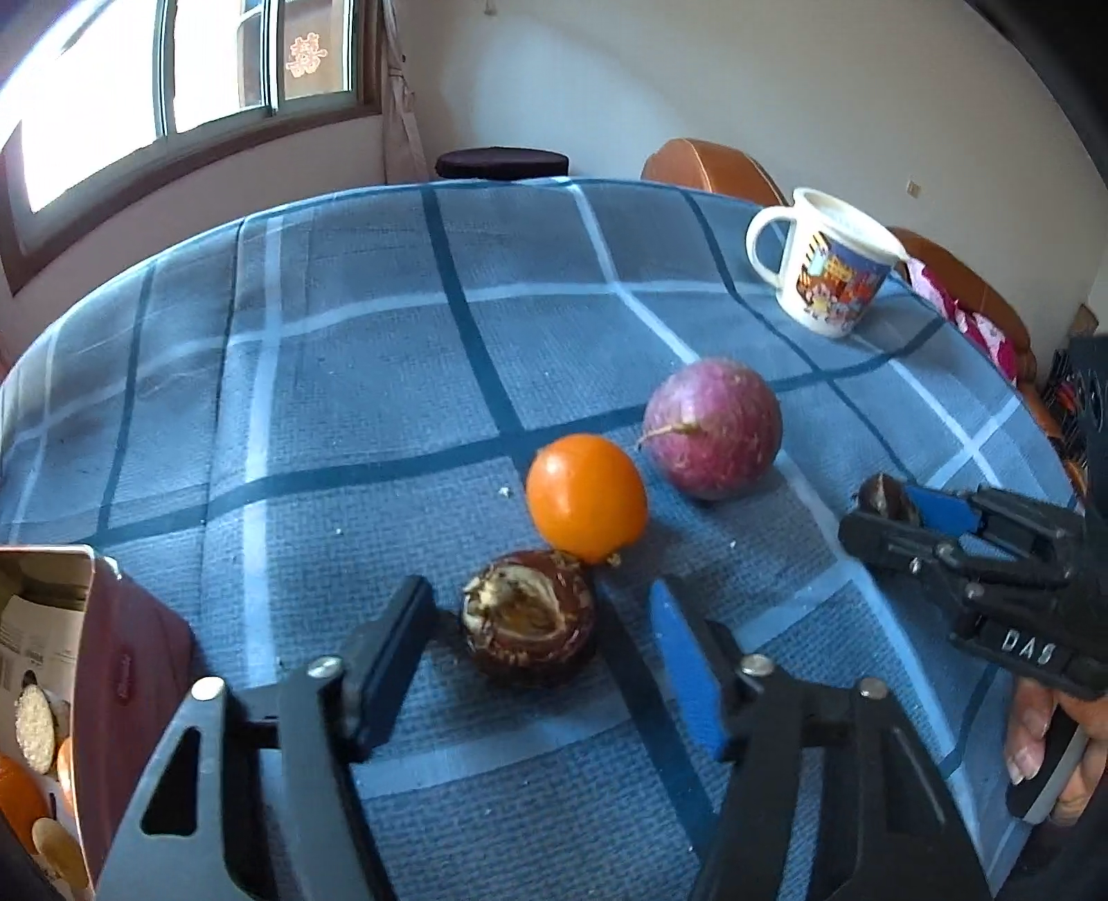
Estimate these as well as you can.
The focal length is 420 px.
Tell me the width of the split brown fruit at column 530, row 628 in the real world. Reply in plain English.
That'd be about 0.035 meters.
Estimate, in the real 3D scene, the distance from the mug at column 828, row 278 to the purple fruit at column 714, row 434. Reply in plain English.
They're about 0.223 meters apart.
Of the two, the purple fruit at column 714, row 434 and the mug, which one is farther back? Reply in plain English.
I'd go with the mug.
From where this photo was taken, how far away is the split brown fruit at column 530, row 628? Reply in plain English.
It's roughly 0.099 meters from the lens.
